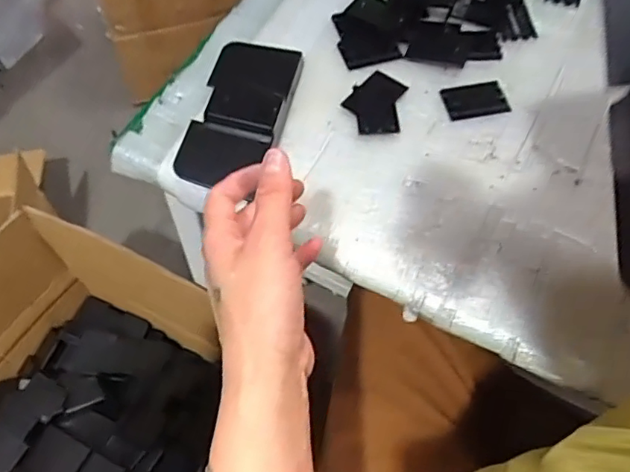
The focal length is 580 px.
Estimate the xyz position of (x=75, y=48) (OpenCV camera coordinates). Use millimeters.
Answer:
(-688, -541, 1644)

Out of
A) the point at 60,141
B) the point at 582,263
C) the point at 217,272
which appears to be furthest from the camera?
the point at 60,141

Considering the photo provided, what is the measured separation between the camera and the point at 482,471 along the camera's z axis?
0.490 m

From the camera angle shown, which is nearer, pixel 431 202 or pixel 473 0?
pixel 431 202

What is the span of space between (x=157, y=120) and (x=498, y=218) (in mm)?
305

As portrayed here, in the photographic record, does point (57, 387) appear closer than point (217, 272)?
No

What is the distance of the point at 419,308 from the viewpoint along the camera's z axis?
17.47 inches

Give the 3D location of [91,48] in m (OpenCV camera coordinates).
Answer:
(-0.650, -0.544, 1.665)

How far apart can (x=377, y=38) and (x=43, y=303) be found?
782 millimetres

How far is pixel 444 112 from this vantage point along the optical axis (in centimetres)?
51.9

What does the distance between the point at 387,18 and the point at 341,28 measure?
0.147 feet

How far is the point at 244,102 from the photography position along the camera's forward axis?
0.477m

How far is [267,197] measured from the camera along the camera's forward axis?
0.297m

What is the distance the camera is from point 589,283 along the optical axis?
17.23 inches

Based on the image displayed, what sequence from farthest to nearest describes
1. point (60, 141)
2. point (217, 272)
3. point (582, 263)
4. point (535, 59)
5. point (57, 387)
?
point (60, 141)
point (57, 387)
point (535, 59)
point (582, 263)
point (217, 272)

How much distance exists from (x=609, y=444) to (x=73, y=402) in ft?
2.920

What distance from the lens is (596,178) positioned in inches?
19.10

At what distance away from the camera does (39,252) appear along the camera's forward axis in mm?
956

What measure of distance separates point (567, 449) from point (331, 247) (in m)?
0.219

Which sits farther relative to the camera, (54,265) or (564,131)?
(54,265)

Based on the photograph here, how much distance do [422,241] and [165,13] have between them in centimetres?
108.8

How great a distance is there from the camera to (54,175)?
143.1 centimetres

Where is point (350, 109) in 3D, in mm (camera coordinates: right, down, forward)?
(31, -113, 521)
